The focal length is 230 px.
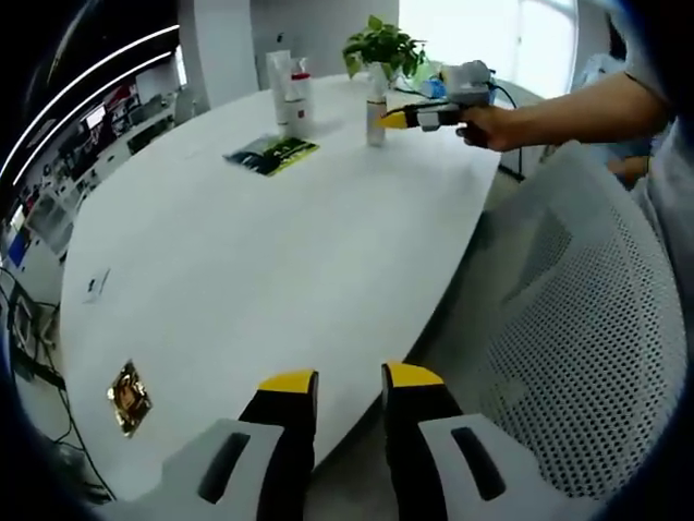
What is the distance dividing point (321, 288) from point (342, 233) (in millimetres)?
66

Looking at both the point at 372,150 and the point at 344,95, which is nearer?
the point at 372,150

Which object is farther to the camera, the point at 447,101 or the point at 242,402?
the point at 447,101

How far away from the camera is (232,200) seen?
280mm

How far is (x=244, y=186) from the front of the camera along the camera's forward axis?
29.9cm

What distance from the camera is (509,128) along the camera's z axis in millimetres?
234

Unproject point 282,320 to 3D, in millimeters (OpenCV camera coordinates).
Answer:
(-52, 49, 177)

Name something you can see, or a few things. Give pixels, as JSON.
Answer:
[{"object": "potted plant", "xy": [379, 43]}, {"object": "white mesh chair", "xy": [575, 326]}]

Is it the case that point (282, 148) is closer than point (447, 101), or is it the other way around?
point (447, 101)

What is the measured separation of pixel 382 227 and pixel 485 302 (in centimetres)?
12.8

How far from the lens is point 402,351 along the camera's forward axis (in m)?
0.159

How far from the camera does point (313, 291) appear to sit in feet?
0.634

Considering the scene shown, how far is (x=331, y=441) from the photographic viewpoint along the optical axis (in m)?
0.120

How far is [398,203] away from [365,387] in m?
0.203

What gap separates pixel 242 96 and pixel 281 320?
10.102 ft

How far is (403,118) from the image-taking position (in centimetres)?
29.6

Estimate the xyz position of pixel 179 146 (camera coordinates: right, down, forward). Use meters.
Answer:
(-0.495, -0.334, 0.484)

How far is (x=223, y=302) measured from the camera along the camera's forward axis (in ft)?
0.612
